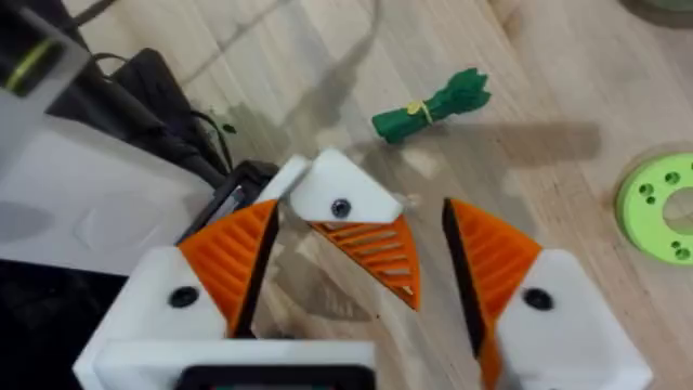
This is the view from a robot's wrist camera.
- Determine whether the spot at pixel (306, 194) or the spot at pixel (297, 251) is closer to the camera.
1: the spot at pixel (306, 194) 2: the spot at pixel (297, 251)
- 1: the spot at pixel (306, 194)
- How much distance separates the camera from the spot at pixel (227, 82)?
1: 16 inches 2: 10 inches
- 1: 16 inches
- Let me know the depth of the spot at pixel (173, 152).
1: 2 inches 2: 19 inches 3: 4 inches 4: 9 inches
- 4: 9 inches
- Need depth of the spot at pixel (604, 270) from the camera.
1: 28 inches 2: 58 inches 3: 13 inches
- 3: 13 inches
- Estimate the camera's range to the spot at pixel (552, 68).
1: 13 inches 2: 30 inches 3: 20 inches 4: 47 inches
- 1: 13 inches
